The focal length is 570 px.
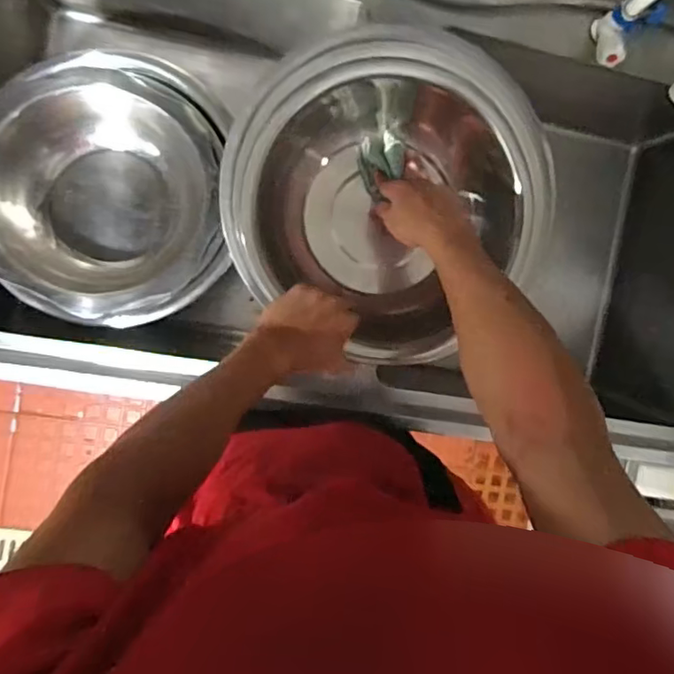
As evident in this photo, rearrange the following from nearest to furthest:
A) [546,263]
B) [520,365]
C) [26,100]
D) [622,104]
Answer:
[520,365] < [26,100] < [622,104] < [546,263]

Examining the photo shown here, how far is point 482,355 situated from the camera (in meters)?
0.479

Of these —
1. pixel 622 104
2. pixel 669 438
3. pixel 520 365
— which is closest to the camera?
pixel 520 365

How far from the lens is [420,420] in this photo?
0.880 m

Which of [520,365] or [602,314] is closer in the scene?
[520,365]

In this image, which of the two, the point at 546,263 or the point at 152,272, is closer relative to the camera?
the point at 152,272

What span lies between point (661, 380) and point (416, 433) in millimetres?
433

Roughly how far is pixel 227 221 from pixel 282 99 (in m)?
0.148

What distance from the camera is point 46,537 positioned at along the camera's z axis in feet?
1.279

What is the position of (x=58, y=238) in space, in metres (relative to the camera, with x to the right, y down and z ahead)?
(-0.407, -0.145, 0.867)

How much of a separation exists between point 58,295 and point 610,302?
0.973 meters

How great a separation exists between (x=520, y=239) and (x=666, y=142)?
1.750 feet

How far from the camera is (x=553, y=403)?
1.345ft

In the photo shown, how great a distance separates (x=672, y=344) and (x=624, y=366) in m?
0.133

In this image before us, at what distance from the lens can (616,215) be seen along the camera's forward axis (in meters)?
1.059

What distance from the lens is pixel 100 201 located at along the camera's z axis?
2.966 feet

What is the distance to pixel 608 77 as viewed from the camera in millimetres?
1022

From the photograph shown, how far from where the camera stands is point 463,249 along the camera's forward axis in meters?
0.530

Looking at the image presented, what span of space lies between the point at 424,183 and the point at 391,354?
0.676 ft

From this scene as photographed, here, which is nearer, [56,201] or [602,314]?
[56,201]

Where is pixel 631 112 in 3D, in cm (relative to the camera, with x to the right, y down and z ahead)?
(54.5, -41.7, 101.2)

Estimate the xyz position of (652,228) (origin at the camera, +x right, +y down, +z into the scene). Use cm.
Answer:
(58.3, -20.0, 101.4)

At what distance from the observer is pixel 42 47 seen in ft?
3.159
